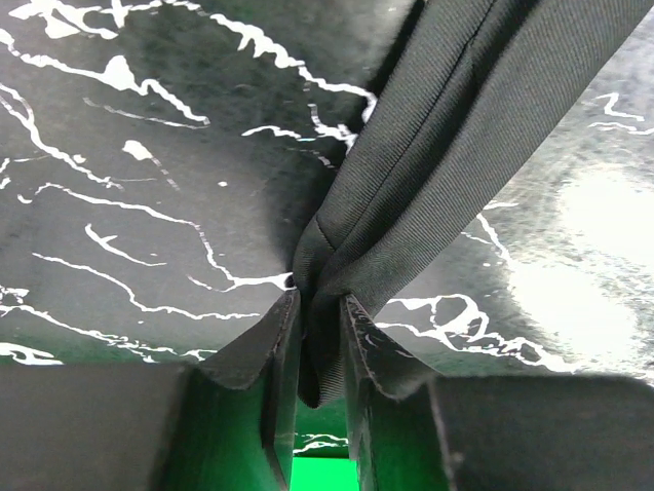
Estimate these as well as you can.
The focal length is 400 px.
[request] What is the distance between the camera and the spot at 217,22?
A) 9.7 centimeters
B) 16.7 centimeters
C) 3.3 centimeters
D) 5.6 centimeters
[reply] A
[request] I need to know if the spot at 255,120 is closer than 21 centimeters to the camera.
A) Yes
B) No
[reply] A
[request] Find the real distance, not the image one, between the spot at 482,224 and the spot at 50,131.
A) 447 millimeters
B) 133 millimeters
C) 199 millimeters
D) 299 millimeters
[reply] B
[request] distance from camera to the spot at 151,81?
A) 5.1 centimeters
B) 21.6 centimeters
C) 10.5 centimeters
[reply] C
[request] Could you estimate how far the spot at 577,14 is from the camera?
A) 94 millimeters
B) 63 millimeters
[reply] A
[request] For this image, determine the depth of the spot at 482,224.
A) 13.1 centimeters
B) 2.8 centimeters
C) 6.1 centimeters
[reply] A
